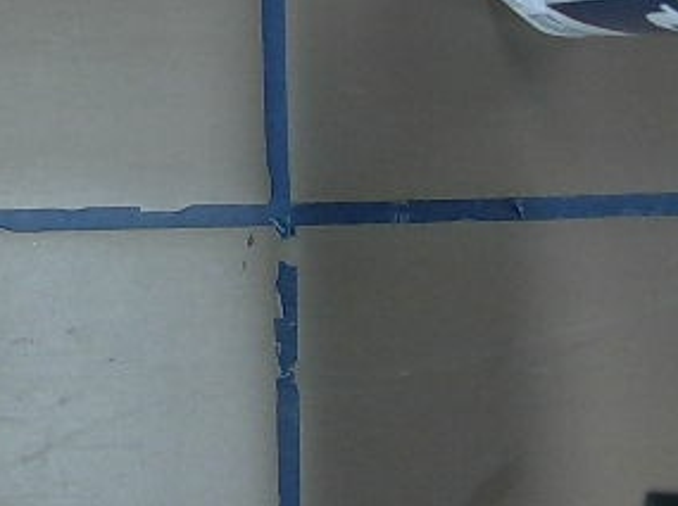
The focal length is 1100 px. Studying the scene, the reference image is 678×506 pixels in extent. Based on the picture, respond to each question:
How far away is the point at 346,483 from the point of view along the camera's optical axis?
1.700 feet

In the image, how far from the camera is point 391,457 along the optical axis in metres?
0.517

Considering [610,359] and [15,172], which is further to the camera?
[610,359]

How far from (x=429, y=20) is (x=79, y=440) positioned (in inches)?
9.68

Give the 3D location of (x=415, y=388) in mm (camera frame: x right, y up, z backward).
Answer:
(33, -60, -511)

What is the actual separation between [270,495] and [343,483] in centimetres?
3.4

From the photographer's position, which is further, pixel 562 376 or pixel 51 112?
pixel 562 376

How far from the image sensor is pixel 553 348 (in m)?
0.512

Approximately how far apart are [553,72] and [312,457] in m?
0.203

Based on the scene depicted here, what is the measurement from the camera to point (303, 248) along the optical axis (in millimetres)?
494

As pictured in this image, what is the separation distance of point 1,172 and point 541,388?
26.0cm

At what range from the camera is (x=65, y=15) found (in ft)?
1.521

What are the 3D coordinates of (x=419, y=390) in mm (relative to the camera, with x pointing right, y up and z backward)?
(35, -61, -512)

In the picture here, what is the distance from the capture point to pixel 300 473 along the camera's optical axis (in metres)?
0.516

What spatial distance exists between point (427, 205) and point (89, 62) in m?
0.162

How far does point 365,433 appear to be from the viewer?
1.686ft

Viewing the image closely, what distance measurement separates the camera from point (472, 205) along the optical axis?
49.6 cm

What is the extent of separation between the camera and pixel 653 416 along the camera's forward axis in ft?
1.713

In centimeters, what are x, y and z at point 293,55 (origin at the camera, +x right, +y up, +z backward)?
(-1.9, 8.6, -47.6)

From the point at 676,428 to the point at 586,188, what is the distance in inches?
4.60

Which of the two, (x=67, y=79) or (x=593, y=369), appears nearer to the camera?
(x=67, y=79)
